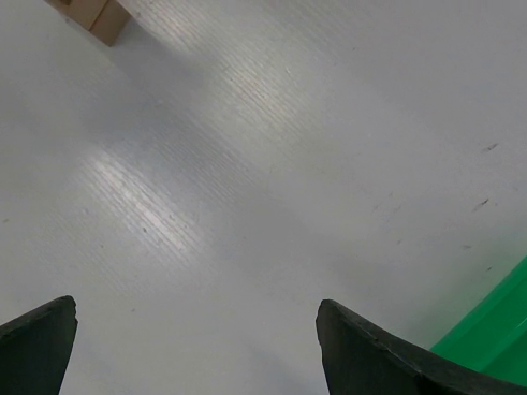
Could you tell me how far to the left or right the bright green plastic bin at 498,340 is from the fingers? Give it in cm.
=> 17.2 right
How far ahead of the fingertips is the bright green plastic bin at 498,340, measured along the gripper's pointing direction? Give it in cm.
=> 3.7
